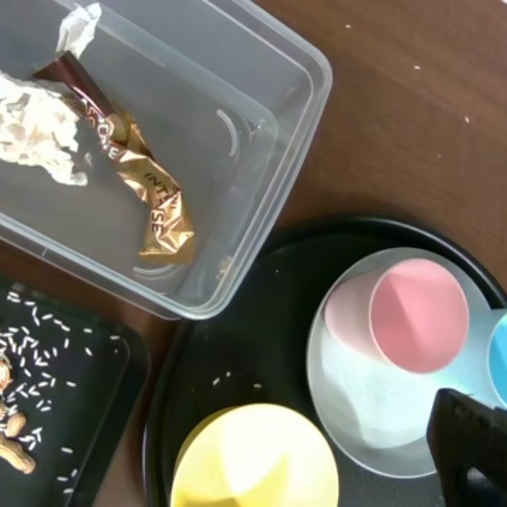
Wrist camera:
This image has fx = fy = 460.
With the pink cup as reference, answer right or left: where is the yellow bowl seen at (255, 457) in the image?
left
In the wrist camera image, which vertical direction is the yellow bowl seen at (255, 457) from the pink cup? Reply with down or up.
down
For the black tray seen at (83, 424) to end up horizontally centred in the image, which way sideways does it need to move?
right
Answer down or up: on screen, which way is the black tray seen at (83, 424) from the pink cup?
down
